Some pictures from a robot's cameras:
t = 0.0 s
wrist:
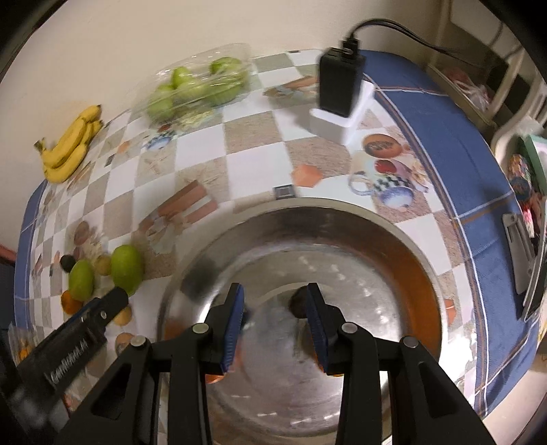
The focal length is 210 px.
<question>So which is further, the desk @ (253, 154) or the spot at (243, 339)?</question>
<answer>desk @ (253, 154)</answer>
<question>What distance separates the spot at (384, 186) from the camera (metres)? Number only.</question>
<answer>0.185</answer>
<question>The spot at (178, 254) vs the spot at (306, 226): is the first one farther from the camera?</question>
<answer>yep</answer>
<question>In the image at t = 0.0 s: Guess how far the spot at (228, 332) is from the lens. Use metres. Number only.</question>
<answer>0.079</answer>
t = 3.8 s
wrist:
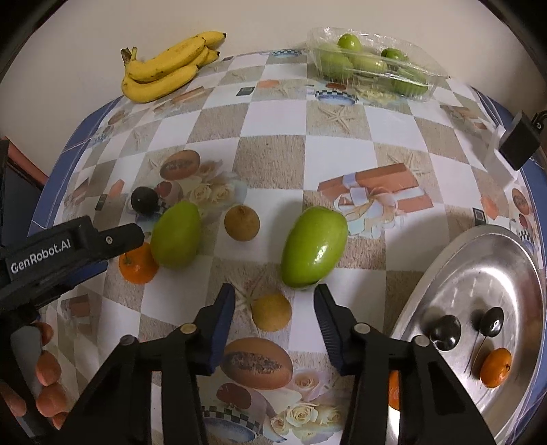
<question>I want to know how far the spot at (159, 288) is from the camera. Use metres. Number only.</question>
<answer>0.157</answer>
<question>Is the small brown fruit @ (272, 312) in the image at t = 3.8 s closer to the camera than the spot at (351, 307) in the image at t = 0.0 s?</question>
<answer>yep</answer>
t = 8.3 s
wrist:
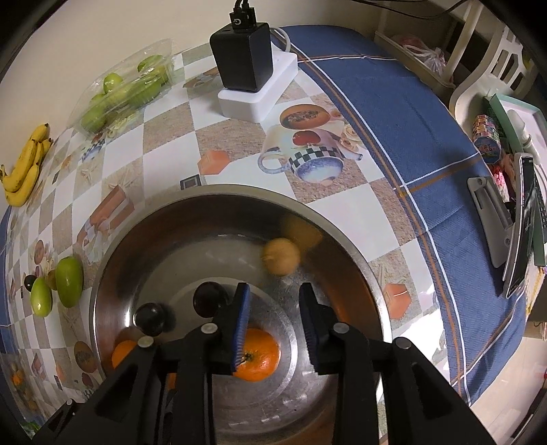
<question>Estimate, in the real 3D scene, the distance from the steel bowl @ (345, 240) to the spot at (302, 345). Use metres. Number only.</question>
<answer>0.082</answer>
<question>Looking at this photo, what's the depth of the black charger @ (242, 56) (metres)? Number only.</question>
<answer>0.122</answer>
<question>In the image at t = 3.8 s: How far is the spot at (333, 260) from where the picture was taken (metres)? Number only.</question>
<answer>0.120</answer>
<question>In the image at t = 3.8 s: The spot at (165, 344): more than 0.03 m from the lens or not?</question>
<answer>yep</answer>
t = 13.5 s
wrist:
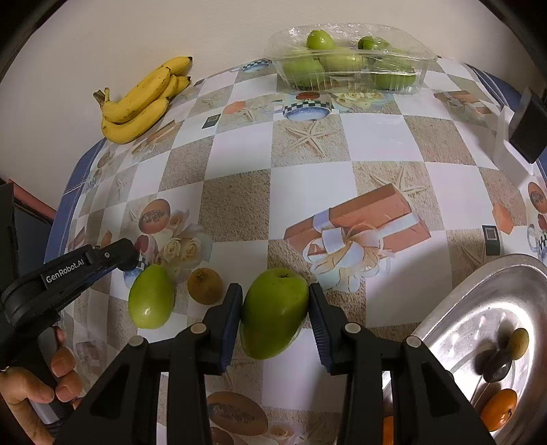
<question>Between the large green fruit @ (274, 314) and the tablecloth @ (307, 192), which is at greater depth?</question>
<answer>tablecloth</answer>
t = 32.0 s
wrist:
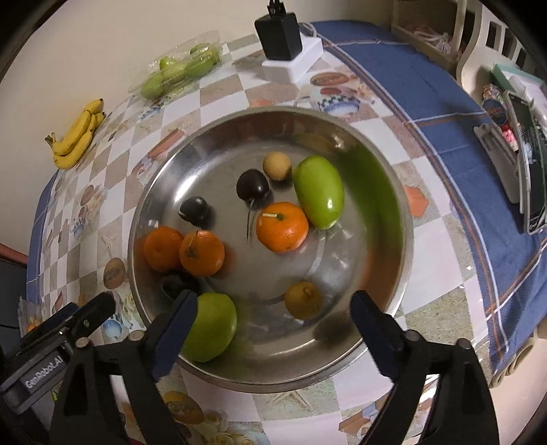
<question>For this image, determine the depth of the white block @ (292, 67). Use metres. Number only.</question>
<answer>0.197</answer>
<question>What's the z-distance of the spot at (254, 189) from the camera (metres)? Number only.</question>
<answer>0.164</answer>
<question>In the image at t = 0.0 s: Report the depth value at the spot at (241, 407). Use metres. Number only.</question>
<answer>0.139</answer>
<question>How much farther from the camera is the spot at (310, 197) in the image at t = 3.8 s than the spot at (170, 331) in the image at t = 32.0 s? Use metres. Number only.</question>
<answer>0.086</answer>
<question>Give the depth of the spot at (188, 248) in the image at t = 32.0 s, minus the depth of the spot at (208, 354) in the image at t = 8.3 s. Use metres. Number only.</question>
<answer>0.080</answer>
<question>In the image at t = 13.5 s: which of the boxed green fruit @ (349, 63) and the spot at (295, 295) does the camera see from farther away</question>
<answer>boxed green fruit @ (349, 63)</answer>
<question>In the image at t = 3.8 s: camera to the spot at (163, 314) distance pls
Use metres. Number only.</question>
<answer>0.149</answer>
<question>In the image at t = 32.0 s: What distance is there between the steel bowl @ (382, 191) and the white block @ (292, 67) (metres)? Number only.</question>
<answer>0.193</answer>
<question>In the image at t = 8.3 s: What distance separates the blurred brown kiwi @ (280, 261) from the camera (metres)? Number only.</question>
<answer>0.138</answer>
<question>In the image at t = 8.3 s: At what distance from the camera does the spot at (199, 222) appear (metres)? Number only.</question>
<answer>0.150</answer>
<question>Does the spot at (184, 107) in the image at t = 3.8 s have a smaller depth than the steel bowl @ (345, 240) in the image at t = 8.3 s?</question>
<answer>nope</answer>
